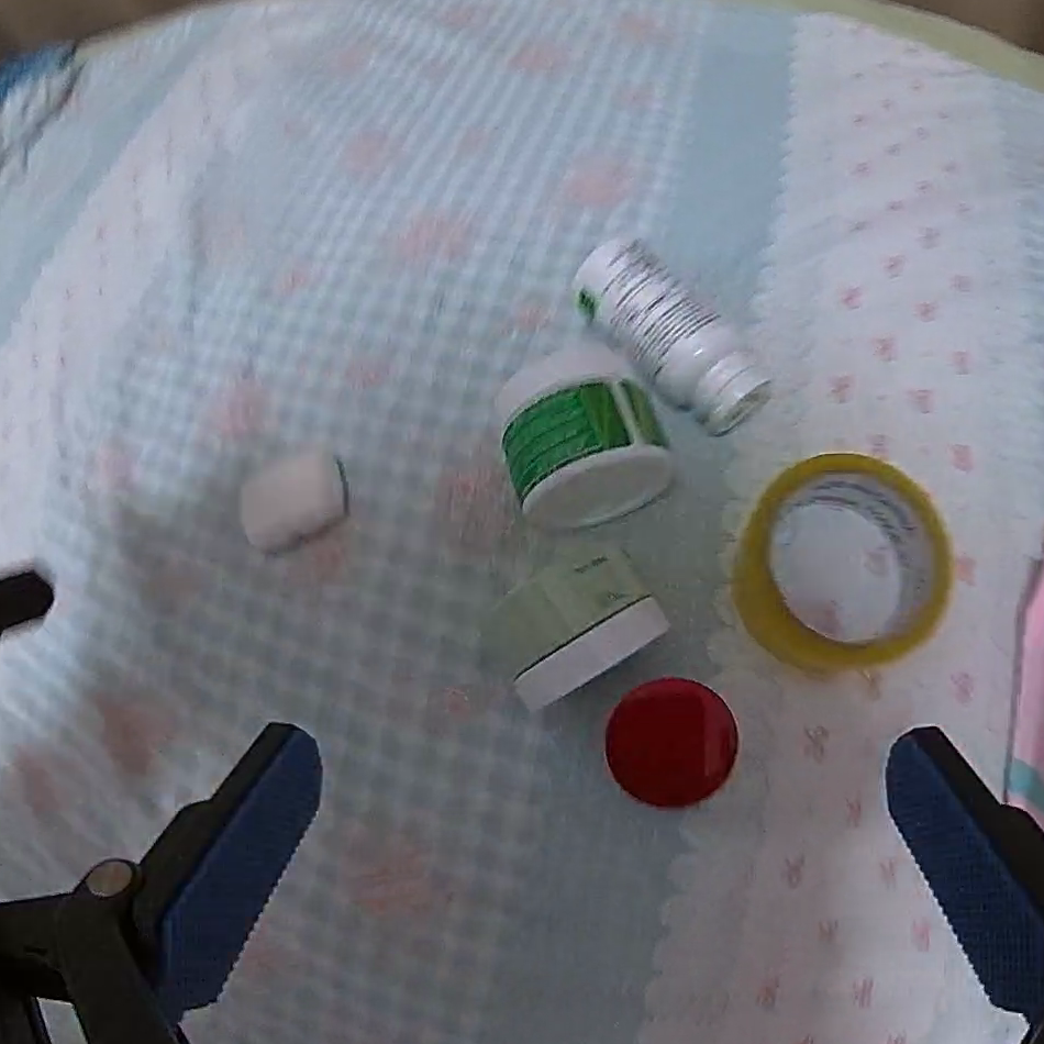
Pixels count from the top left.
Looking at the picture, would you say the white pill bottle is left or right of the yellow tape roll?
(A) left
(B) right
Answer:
(A) left
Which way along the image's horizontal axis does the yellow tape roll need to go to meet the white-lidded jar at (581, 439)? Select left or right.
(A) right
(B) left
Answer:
(B) left
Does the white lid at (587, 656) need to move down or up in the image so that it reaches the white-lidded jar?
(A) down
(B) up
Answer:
(B) up
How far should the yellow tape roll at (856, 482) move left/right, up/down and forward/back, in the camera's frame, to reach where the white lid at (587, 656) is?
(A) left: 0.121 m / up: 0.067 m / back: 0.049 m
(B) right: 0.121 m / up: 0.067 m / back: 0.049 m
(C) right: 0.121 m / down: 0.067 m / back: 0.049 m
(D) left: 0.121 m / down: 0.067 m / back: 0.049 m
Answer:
(D) left: 0.121 m / down: 0.067 m / back: 0.049 m
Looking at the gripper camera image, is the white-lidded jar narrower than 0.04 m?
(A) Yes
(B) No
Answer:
(B) No
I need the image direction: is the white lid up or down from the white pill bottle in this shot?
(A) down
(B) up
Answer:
(A) down
